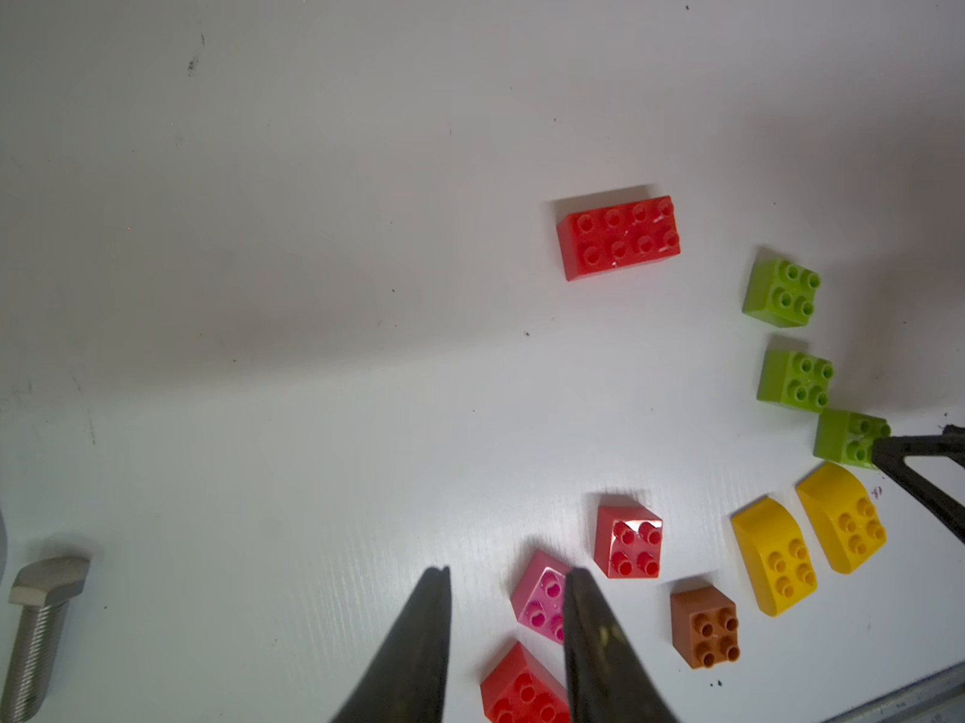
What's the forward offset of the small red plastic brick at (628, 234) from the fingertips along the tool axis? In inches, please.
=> About 6.7in
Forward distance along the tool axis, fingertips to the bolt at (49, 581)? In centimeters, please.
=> About 5.4cm
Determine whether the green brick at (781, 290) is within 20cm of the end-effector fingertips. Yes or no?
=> No
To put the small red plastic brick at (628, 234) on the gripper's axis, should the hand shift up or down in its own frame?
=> Up
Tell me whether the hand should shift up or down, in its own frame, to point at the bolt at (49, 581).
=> Down
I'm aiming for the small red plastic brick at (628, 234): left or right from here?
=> Right
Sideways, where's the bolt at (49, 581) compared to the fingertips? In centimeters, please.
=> Left by 20.0cm
